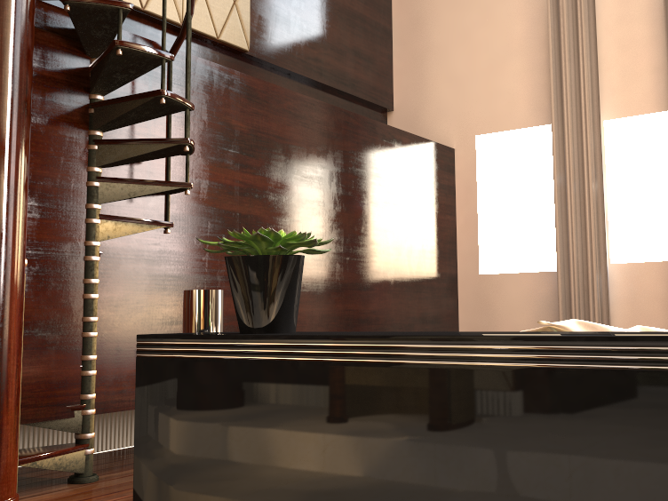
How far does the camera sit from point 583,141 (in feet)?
18.7

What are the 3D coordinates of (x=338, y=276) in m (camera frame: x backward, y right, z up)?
(-5.06, 0.03, -0.17)

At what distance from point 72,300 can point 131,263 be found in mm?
354

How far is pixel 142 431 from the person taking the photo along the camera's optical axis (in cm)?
156

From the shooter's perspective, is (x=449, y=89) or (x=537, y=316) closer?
(x=537, y=316)

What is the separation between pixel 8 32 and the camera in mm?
2886

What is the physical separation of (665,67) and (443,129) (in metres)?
1.82

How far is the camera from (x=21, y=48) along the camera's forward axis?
2.93 m

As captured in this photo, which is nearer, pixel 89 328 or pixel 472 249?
pixel 89 328

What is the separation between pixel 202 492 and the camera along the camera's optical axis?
4.76 feet

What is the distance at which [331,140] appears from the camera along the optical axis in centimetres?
508

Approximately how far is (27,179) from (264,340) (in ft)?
6.29

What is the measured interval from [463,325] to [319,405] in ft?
16.8

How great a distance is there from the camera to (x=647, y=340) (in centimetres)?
100

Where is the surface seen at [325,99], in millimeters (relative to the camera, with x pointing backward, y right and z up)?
(-6156, -65, 1188)

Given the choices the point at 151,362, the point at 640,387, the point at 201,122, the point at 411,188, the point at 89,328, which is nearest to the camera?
the point at 640,387

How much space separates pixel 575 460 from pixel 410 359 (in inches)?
11.2

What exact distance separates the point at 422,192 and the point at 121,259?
2851mm

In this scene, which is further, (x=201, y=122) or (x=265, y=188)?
(x=265, y=188)

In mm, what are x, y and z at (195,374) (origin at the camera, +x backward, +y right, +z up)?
(-1481, -254, -228)

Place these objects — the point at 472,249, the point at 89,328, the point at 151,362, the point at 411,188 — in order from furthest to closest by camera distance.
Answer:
1. the point at 472,249
2. the point at 411,188
3. the point at 89,328
4. the point at 151,362

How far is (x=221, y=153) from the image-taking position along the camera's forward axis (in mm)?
4270

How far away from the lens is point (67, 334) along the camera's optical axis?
3.46 metres
